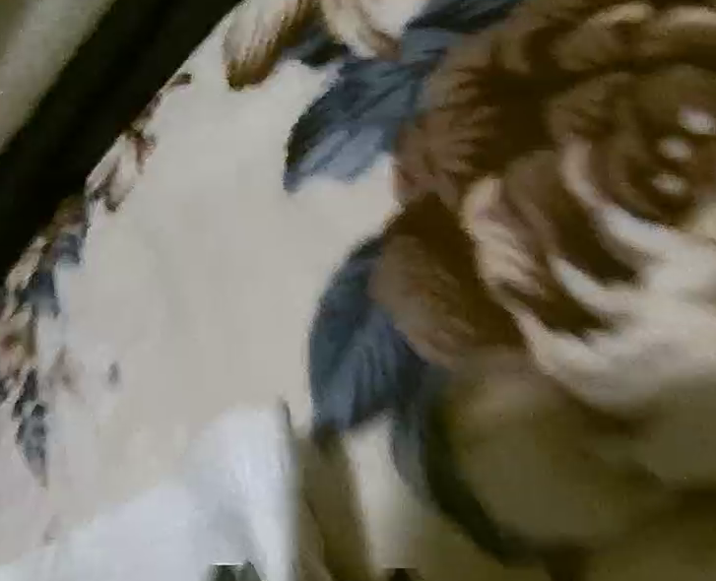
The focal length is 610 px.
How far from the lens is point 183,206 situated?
210 millimetres

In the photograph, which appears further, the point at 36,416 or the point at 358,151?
the point at 36,416

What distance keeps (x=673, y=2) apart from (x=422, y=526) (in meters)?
0.15

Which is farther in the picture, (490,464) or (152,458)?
(152,458)

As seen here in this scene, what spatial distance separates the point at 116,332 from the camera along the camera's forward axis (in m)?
0.23

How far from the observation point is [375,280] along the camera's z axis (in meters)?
0.16

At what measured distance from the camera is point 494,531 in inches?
5.38

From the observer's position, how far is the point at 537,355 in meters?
0.14

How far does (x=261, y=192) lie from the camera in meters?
0.19

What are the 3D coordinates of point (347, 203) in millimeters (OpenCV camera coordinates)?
(-3, -25, 170)

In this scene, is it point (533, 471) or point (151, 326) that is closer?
point (533, 471)

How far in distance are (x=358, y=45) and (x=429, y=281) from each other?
77mm

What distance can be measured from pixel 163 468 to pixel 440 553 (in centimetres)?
11.0

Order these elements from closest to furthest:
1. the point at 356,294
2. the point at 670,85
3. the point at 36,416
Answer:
the point at 670,85 → the point at 356,294 → the point at 36,416

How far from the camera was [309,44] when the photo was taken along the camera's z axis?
0.18 meters

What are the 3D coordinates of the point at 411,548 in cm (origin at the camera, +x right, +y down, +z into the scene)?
(1.5, 6.7, 14.8)

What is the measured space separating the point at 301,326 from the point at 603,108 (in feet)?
0.34

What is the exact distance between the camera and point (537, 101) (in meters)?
0.14

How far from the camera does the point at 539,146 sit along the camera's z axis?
13.8 cm

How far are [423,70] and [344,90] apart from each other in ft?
0.09

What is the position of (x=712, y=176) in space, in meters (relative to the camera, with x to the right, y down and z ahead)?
(0.076, -0.029, 0.114)

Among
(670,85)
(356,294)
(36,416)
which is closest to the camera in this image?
(670,85)

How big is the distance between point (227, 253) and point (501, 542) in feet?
0.40
